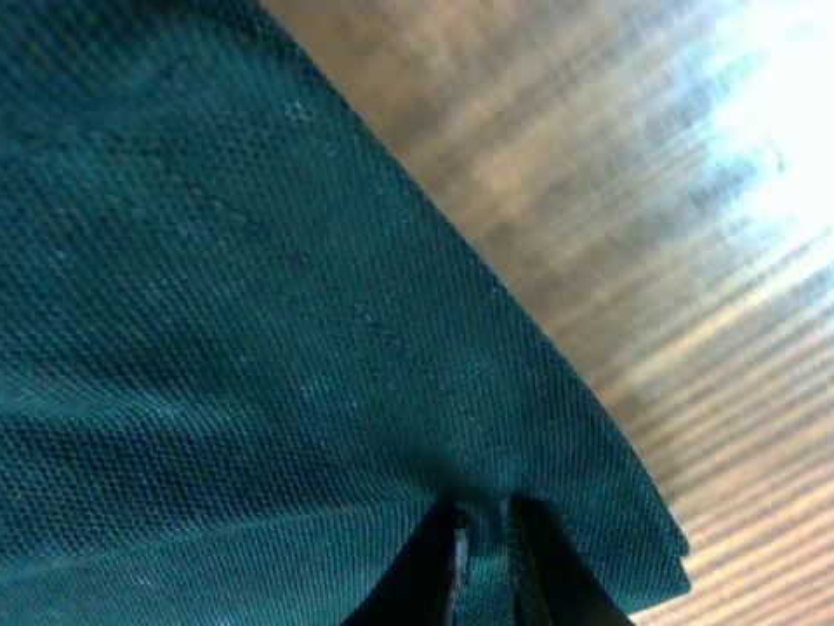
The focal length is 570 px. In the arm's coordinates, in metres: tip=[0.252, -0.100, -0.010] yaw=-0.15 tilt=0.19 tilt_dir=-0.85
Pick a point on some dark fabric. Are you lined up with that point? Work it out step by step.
Dark fabric: pixel (247, 366)
Where the gripper would land: (487, 518)
Error right in the picture: about -0.031 m
Error up in the picture: about 0.034 m
Picture right, in the arm's axes = (cos(yaw), sin(yaw)) = (cos(-0.15), sin(-0.15)) = (0.989, -0.149)
Picture up, in the arm's axes = (-sin(yaw), cos(yaw)) = (0.149, 0.989)
Move = error right * picture right + error up * picture up = -0.031 * (0.989, -0.149) + 0.034 * (0.149, 0.989) = (-0.026, 0.038) m
Target = tip + move = (0.252, -0.100) + (-0.026, 0.038) = (0.226, -0.062) m
Length of the move = sqrt((-0.026)^2 + 0.038^2) = 0.046 m
Lined up (within 0.02 m)? 0.046 >= 0.02, so no
